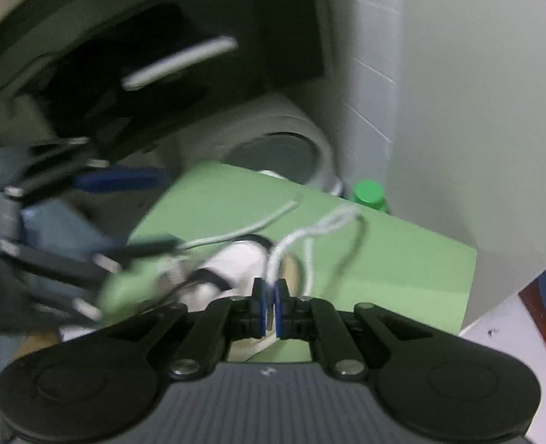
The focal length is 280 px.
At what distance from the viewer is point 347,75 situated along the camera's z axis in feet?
1.34

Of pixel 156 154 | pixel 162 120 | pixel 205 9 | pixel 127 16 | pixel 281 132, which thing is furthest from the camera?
pixel 156 154

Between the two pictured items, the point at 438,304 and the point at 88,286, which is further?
the point at 438,304

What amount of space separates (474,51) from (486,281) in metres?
0.27

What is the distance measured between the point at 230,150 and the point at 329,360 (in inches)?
17.94

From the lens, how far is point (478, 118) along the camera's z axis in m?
0.21

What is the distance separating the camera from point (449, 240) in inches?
11.59

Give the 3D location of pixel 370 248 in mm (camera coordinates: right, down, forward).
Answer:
(114, 31, 313)

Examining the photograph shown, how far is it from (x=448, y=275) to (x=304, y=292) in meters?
0.17

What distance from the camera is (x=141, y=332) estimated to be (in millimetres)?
70

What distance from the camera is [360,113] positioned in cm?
43.2

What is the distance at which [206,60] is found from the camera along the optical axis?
12.95 inches

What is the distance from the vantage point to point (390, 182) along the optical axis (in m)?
0.44

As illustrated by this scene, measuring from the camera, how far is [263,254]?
25.3 cm

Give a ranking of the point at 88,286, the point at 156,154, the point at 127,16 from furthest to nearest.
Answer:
the point at 156,154 > the point at 127,16 > the point at 88,286

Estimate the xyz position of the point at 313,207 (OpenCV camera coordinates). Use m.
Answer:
(0.052, -0.019, 0.361)

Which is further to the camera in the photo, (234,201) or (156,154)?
(156,154)

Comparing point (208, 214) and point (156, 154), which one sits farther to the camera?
point (156, 154)

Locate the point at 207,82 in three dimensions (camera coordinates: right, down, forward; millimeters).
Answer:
(-93, -198, 358)

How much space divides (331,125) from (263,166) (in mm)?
172

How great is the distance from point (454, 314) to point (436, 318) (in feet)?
0.07

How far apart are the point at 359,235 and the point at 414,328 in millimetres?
263

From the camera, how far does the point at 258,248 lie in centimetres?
25.7
